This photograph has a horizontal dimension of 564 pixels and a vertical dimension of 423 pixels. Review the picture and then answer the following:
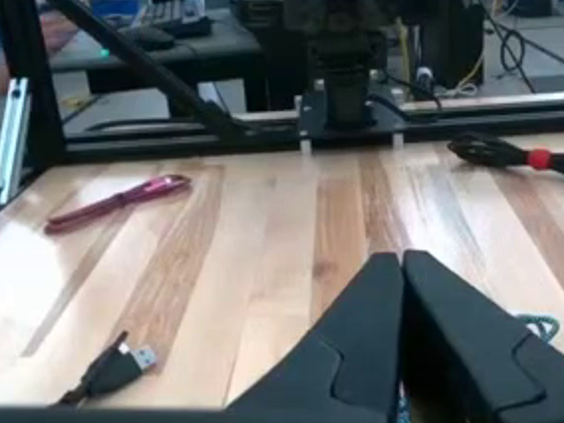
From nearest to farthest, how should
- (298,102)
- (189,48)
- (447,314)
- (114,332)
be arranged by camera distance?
(447,314) < (114,332) < (298,102) < (189,48)

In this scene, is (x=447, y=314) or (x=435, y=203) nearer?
(x=447, y=314)

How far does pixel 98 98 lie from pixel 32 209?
1.388 ft

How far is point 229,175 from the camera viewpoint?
0.692m

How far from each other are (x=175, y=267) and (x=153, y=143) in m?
0.281

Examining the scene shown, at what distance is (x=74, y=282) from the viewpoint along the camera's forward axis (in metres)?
0.512

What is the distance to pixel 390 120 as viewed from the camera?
0.738m

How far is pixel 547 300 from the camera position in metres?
0.419

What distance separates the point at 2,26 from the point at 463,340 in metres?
0.737

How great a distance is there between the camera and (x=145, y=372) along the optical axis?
1.318ft

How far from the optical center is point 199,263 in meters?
0.521

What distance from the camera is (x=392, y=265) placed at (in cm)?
9.8

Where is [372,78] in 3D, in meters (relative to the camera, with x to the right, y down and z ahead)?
(0.115, -0.168, 0.798)

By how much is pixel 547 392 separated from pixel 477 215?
0.504 meters

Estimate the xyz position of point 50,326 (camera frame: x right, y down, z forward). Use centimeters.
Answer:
(-15.6, 7.8, 46.0)

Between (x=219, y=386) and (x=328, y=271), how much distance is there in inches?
5.43

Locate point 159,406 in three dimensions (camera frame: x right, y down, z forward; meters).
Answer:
(-0.066, 0.107, 0.371)

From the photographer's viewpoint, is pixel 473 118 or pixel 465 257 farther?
pixel 473 118

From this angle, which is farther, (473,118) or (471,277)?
(473,118)

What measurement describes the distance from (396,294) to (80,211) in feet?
1.859

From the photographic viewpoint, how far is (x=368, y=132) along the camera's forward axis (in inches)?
28.26

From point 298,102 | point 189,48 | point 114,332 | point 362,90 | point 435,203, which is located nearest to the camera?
point 114,332

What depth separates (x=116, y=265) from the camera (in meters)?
0.532
